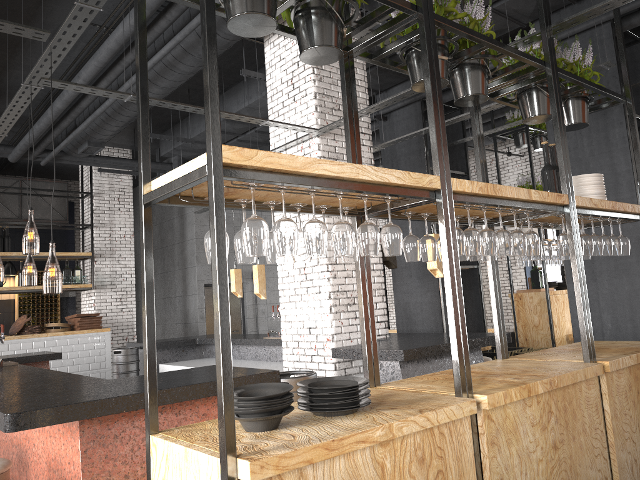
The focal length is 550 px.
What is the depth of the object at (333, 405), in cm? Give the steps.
Edges: (297, 404), (370, 401)
Real size ~ 30.0 cm
Apparent size = sqrt((370 - 297)**2 + (404 - 401)**2) = 73 px
Distance from the camera = focal length * real size / apparent size = 550 * 30.0 / 73 = 226.0 cm
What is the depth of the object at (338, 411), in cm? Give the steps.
Edges: (297, 408), (369, 404)
Real size ~ 29.7 cm
Apparent size = sqrt((369 - 297)**2 + (408 - 404)**2) = 72 px
Distance from the camera = focal length * real size / apparent size = 550 * 29.7 / 72 = 226.9 cm
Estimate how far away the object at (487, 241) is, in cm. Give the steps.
Edges: (485, 217), (491, 256)
Real size ~ 25.1 cm
Apparent size = sqrt((491 - 485)**2 + (256 - 217)**2) = 39 px
Distance from the camera = focal length * real size / apparent size = 550 * 25.1 / 39 = 354.0 cm
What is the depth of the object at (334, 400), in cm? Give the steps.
Edges: (297, 401), (368, 397)
Real size ~ 29.7 cm
Apparent size = sqrt((368 - 297)**2 + (401 - 397)**2) = 71 px
Distance from the camera = focal length * real size / apparent size = 550 * 29.7 / 71 = 230.1 cm
